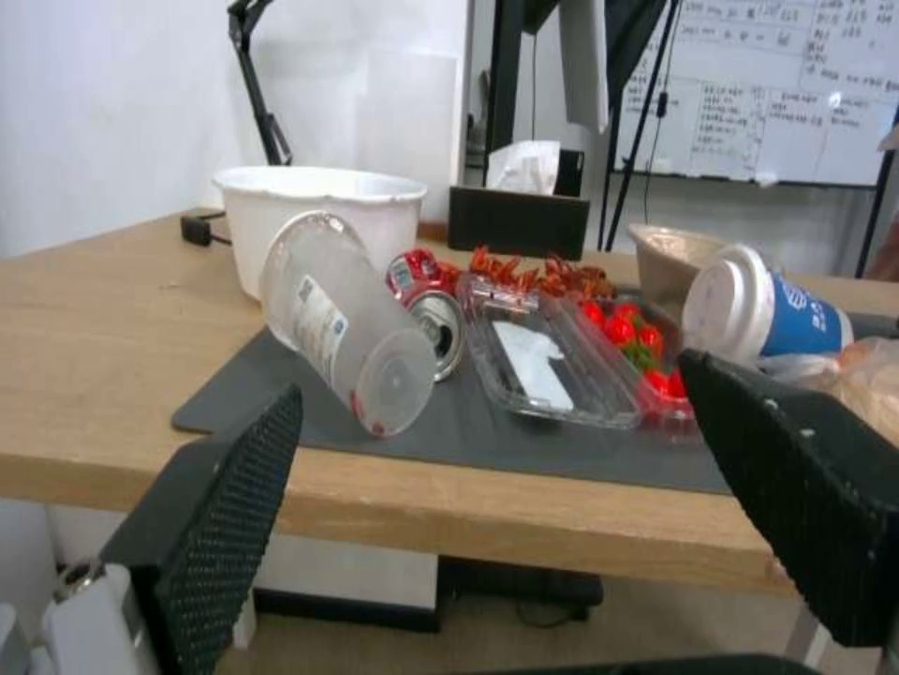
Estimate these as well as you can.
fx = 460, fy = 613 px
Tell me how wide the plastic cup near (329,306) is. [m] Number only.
0.07
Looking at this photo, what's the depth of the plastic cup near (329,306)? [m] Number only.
0.28
